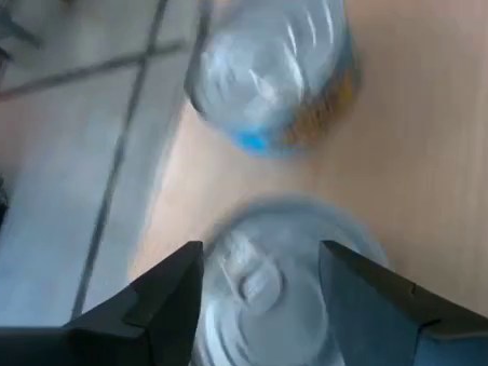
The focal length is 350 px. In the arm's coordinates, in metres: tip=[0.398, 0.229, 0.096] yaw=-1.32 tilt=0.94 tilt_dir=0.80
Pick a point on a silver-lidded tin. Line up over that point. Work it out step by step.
Silver-lidded tin: at (274, 314)
Spot straight below the gripper: (295, 270)
Error right in the picture ≈ -0.010 m
Error up in the picture ≈ -0.015 m
Picture right, in the arm's axes = (cos(yaw), sin(yaw)) = (cos(-1.32), sin(-1.32)) = (0.248, -0.969)
Picture up, in the arm's axes = (-sin(yaw), cos(yaw)) = (0.969, 0.248)
Move = error right × picture right + error up × picture up = -0.010 × (0.248, -0.969) + (-0.015) × (0.969, 0.248) = (-0.017, 0.006) m
Target = tip + move = (0.398, 0.229) + (-0.017, 0.006) = (0.381, 0.235) m
Distance to move = √((-0.017)² + 0.006²) = 0.018 m
Lined up already (within 0.02 m)? 0.018 < 0.02, so yes
